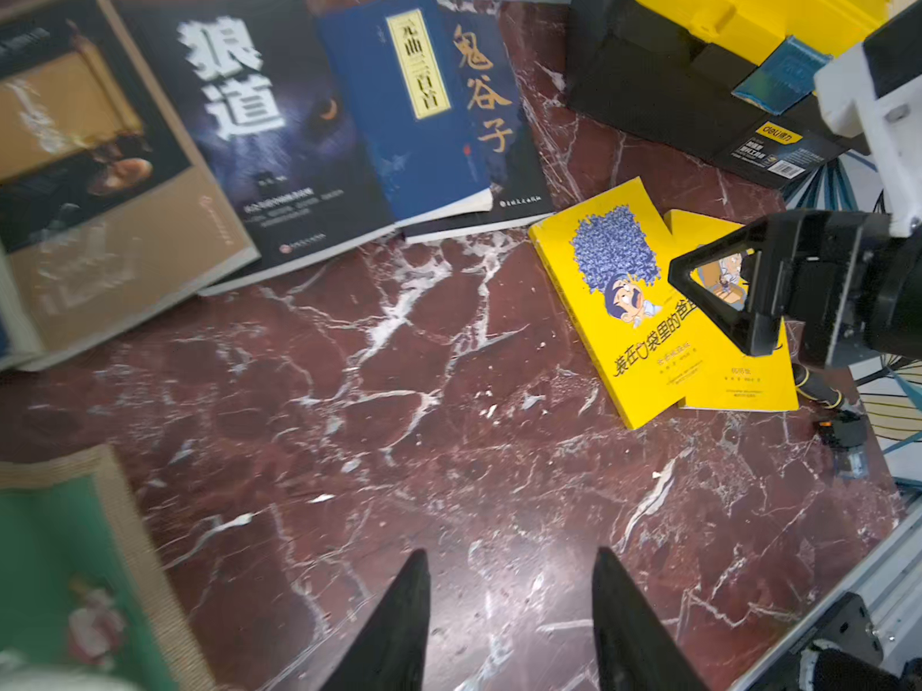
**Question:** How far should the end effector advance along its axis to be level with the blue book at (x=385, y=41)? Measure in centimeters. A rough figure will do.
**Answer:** about 35 cm

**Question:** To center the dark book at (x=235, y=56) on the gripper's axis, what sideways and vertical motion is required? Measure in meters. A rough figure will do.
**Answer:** left by 0.21 m / up by 0.14 m

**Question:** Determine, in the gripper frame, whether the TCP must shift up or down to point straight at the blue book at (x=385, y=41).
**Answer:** up

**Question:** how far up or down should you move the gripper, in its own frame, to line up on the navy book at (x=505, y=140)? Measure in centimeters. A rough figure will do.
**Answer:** up by 8 cm

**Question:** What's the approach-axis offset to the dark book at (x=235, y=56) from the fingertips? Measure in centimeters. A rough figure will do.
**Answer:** about 30 cm

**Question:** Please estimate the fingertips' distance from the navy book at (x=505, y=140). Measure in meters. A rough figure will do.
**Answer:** about 0.37 m

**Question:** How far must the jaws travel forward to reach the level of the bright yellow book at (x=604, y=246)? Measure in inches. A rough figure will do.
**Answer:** about 13 in

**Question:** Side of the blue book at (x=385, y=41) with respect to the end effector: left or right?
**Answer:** left

